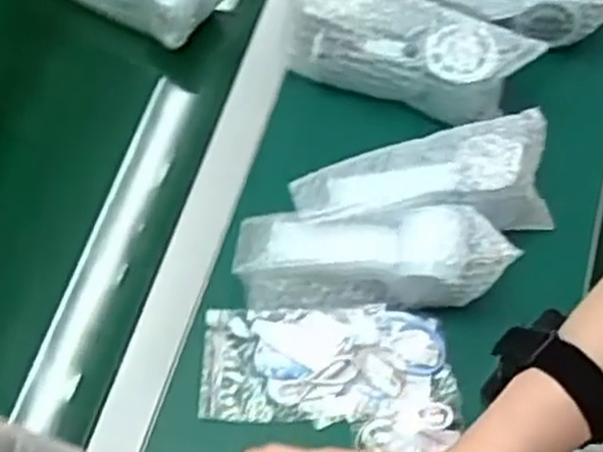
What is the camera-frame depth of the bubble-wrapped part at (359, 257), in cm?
60.7
